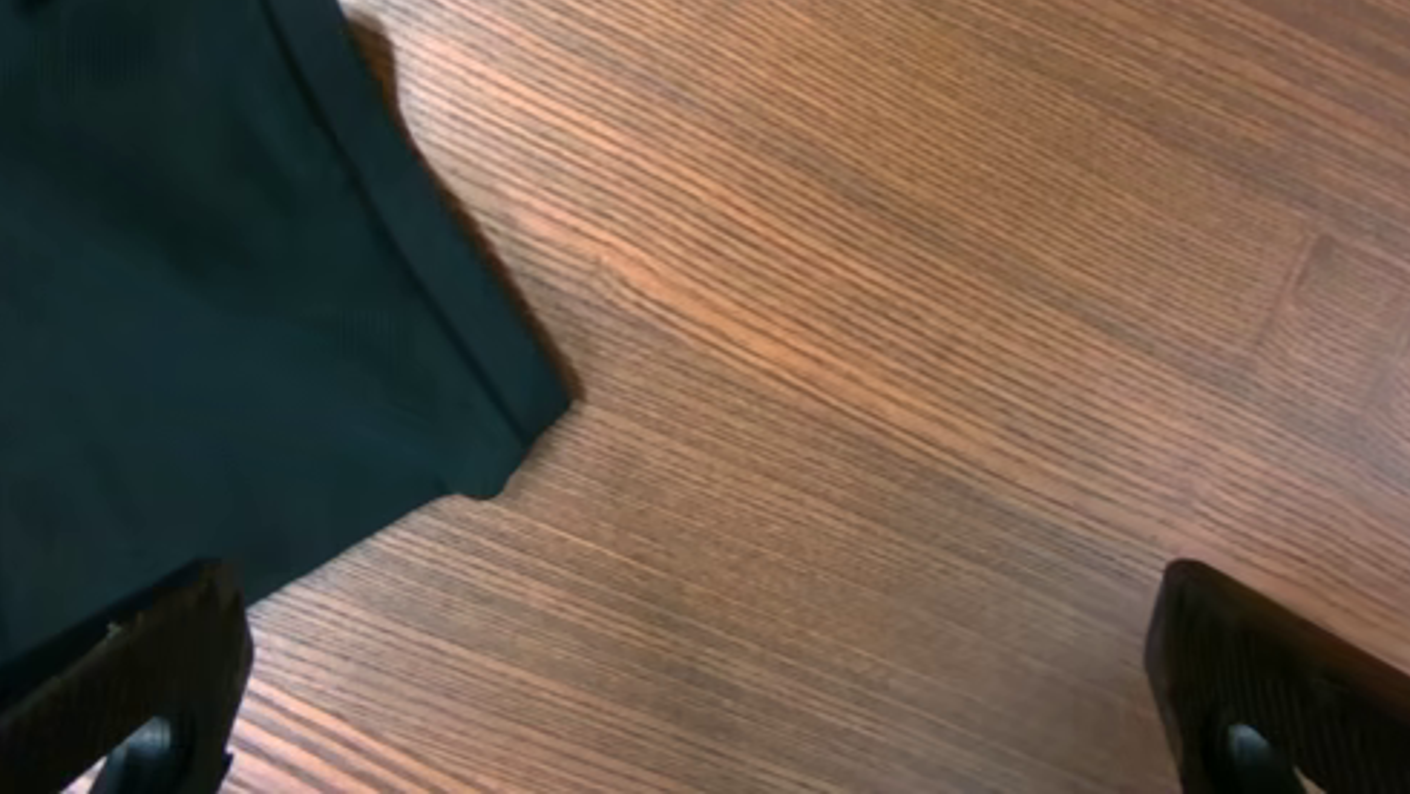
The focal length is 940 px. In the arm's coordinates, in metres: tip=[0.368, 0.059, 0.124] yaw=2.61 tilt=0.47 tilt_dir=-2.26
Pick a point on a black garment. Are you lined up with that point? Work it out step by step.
Black garment: at (159, 343)
Where the gripper would land: (657, 420)
Offset right in the image ≈ -0.115 m
Offset up in the image ≈ 0.020 m
Image right, in the arm's axes = (cos(yaw), sin(yaw)) = (cos(2.61), sin(2.61)) = (-0.862, 0.507)
Image up, in the arm's axes = (-sin(yaw), cos(yaw)) = (-0.507, -0.862)
Move = offset right × image right + offset up × image up = -0.115 × (-0.862, 0.507) + 0.020 × (-0.507, -0.862) = (0.089, -0.076) m
Target = tip + move = (0.368, 0.059) + (0.089, -0.076) = (0.457, -0.017) m
Length of the move = √(0.089² + (-0.076)²) = 0.117 m
Lined up (within 0.02 m)? 0.117 ≥ 0.02, so no
